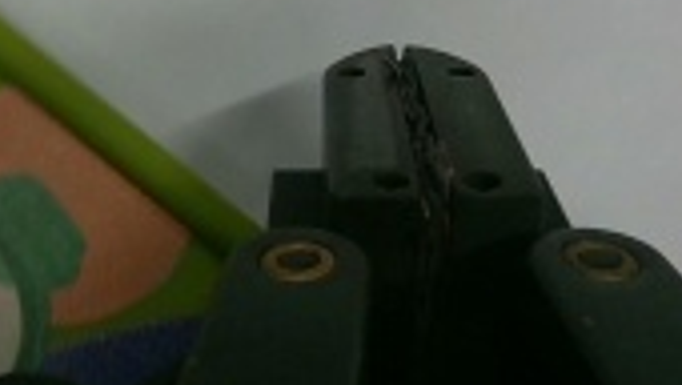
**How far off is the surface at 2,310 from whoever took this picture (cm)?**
10.4

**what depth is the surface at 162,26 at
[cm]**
11.9

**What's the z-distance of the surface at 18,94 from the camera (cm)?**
11.2

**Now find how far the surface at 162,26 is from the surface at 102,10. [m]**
0.009

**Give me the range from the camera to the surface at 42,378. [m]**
0.062

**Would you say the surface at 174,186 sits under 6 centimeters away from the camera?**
no

